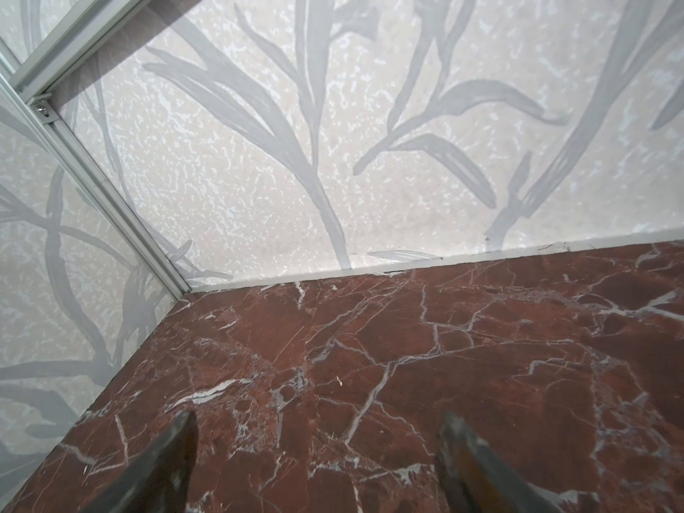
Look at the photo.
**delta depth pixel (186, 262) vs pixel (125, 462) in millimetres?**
265

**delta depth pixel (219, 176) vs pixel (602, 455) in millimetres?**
232

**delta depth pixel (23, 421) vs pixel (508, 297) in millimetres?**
59

